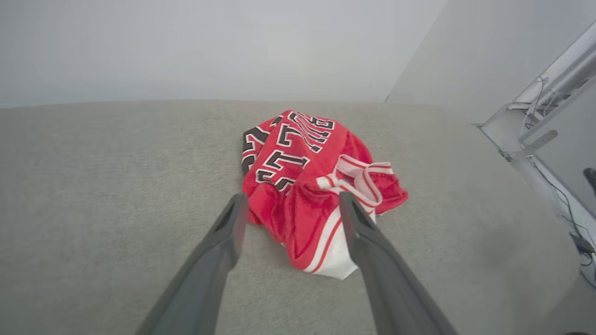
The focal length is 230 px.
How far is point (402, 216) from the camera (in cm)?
32.5
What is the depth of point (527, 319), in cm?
28.3
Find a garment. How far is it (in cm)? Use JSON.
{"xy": [307, 181], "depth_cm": 21.9}
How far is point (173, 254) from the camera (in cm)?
22.6
